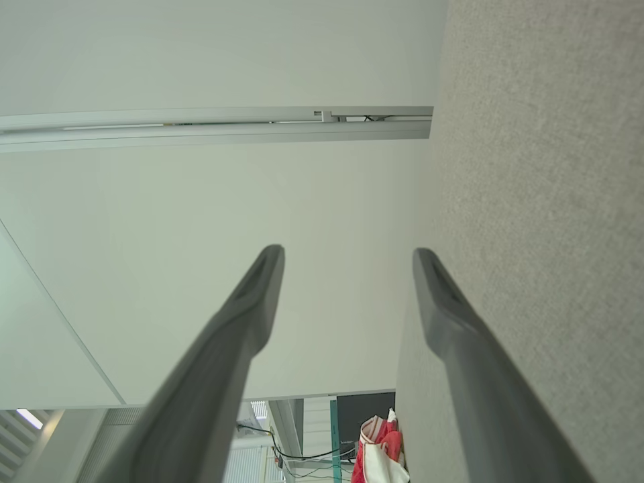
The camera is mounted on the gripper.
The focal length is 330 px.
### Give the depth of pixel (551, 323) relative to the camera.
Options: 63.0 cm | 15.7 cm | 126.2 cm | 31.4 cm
15.7 cm

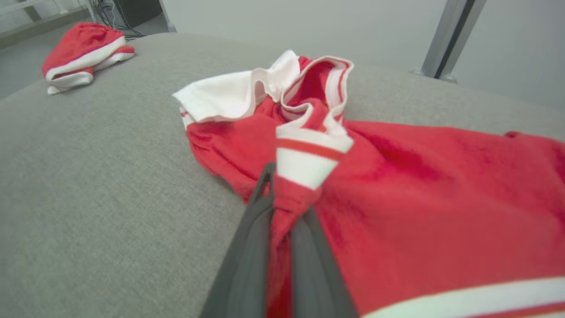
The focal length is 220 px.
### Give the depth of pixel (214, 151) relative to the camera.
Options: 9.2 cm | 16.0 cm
16.0 cm

